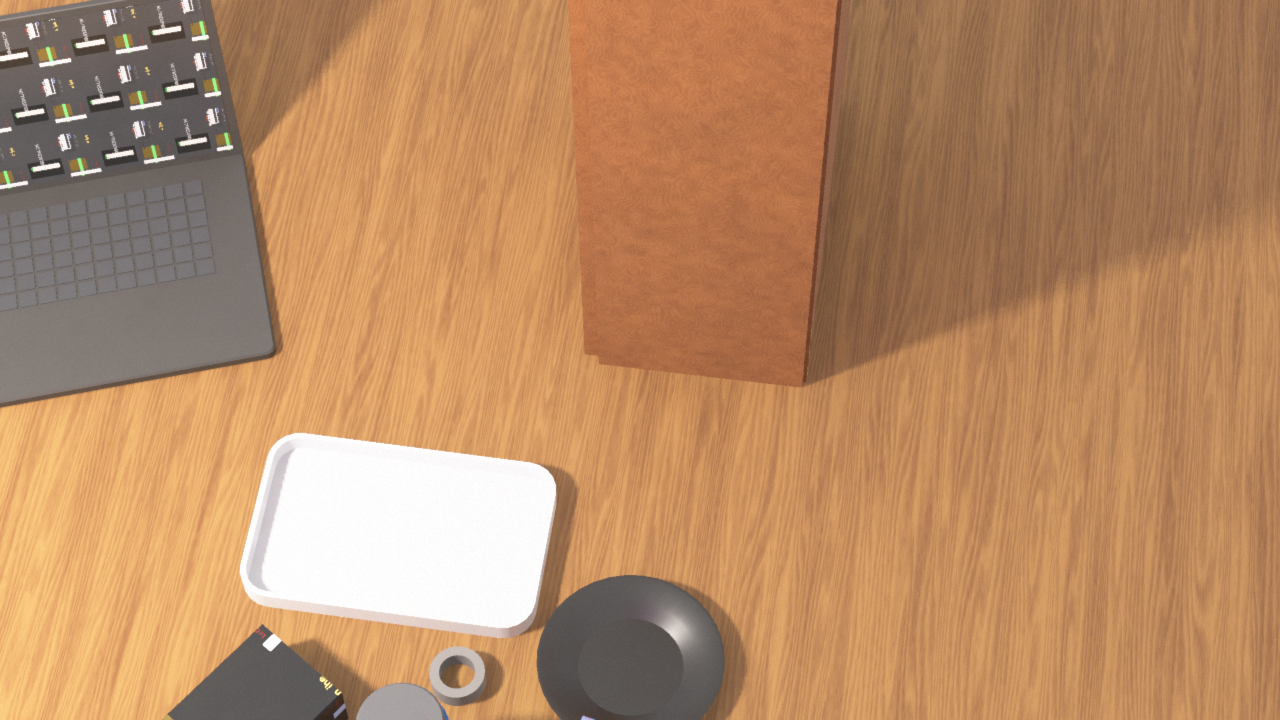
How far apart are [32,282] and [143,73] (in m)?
0.228

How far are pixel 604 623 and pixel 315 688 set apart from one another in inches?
10.50

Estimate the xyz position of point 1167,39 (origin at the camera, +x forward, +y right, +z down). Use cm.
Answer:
(271.2, 53.8, -32.7)

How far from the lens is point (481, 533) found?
2425 millimetres

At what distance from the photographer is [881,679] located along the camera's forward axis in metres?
2.352

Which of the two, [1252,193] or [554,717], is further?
[1252,193]

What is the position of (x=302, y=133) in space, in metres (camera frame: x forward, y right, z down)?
(2.659, -0.337, -0.226)

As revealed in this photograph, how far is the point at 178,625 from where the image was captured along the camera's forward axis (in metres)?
2.383

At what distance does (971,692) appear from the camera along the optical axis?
2345mm

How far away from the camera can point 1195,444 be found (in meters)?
2.471

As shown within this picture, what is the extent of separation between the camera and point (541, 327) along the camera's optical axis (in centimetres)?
254.1

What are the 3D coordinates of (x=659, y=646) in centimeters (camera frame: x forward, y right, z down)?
(236.5, 1.7, 25.5)

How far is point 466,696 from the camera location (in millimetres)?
2327

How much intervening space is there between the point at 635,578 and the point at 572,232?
390 millimetres

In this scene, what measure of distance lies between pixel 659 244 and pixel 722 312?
0.116 m

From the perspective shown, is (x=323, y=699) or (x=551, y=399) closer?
(x=323, y=699)

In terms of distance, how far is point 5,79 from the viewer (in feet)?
8.211

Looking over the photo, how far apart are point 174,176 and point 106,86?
0.127 meters

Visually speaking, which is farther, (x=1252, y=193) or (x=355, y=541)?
(x=1252, y=193)

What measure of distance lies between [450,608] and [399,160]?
49.7 centimetres

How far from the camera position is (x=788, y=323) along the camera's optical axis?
2.410 meters
